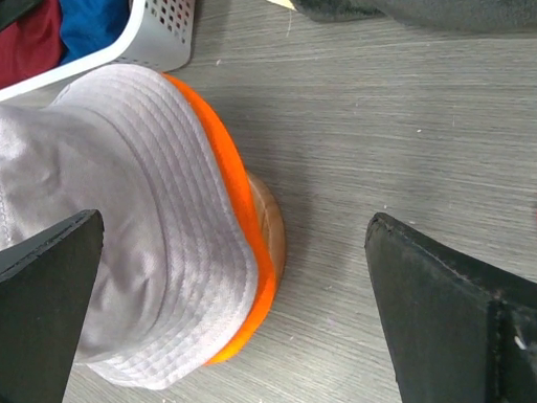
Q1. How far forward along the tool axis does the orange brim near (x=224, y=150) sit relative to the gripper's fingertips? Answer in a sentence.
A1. In the gripper's forward direction, the gap from the tips to the orange brim near (x=224, y=150) measures 0.116 m.

